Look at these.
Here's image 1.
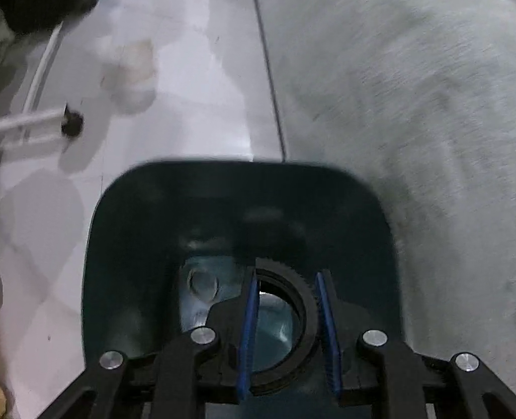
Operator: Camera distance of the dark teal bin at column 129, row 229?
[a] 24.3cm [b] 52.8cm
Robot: [a]
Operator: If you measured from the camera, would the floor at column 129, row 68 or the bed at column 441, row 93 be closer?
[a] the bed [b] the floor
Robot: [a]
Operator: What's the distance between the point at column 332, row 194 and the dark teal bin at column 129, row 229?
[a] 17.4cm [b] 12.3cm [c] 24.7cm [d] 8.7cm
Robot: [a]
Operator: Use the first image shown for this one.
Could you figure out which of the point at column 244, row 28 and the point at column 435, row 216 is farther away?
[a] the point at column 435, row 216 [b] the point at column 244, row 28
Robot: [b]
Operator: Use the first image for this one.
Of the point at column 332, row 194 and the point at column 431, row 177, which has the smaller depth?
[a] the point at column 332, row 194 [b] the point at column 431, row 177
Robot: [b]
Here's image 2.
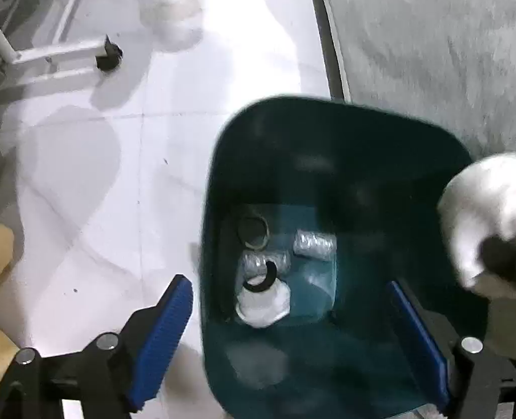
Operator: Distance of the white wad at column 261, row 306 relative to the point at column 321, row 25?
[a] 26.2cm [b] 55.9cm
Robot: [b]
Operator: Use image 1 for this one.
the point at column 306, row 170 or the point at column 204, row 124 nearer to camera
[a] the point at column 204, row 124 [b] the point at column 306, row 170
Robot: [b]
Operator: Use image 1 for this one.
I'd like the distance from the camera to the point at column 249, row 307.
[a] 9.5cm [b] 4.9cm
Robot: [a]
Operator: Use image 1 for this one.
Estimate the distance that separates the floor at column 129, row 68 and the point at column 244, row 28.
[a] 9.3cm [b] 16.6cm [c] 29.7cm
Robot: [c]
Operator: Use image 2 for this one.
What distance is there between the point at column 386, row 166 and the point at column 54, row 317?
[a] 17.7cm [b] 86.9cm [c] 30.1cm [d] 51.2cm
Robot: [d]
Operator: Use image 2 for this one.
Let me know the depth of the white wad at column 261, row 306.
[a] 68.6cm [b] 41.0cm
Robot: [b]
